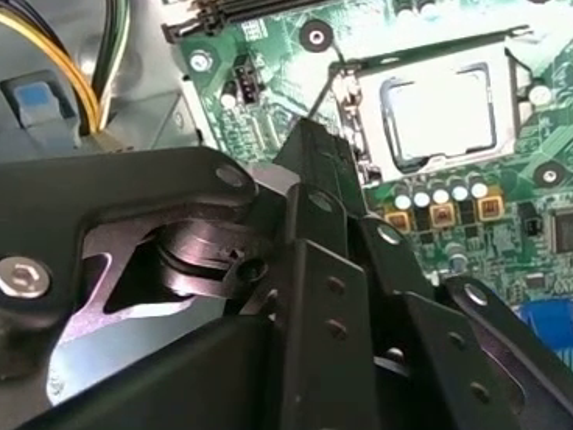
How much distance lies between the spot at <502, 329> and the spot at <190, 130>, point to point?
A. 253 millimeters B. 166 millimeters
B.
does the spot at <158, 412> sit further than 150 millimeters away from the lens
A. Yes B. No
B.
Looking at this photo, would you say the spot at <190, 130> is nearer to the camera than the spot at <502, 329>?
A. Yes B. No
B.
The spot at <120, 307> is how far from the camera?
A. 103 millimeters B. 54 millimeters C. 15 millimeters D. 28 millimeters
A.
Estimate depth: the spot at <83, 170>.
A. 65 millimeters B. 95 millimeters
B.
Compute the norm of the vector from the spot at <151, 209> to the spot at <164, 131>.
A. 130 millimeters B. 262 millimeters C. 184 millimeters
A.
